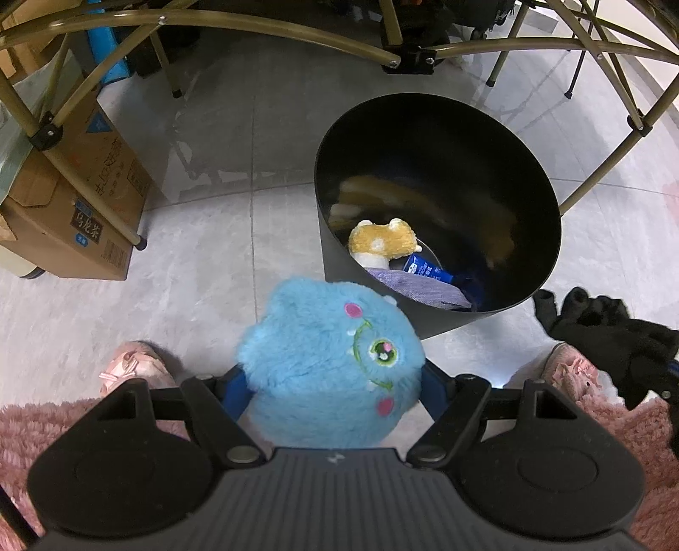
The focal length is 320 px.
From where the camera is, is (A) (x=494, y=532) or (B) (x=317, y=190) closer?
(A) (x=494, y=532)

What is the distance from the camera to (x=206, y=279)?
486 mm

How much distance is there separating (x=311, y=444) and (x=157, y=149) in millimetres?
688

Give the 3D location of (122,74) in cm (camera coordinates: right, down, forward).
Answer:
(-65.8, -64.4, 64.0)

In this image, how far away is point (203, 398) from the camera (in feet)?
0.27

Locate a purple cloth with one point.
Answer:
[419, 290]

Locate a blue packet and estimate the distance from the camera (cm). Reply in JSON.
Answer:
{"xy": [426, 266], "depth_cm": 47.2}

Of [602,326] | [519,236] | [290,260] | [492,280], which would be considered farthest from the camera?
[290,260]

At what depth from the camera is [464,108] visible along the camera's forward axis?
0.26 m

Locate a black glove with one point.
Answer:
(611, 334)

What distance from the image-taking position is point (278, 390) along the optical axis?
12.1cm

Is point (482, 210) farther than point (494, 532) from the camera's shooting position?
Yes

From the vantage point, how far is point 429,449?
0.06m

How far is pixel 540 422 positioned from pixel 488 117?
0.971 feet

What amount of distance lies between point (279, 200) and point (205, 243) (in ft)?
0.48

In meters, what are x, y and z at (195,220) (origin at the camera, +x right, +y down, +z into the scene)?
(-0.253, -0.114, 0.517)

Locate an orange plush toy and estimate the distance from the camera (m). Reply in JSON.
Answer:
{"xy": [382, 239], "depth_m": 0.451}

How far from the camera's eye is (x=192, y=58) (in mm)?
675

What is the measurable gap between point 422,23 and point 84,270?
85.5 centimetres

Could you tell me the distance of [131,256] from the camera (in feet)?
1.62

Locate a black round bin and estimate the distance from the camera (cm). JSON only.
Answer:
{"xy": [526, 186], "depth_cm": 26.6}

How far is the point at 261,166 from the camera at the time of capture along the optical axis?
21.80 inches

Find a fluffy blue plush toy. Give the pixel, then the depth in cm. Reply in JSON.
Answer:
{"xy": [331, 360], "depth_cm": 12.5}
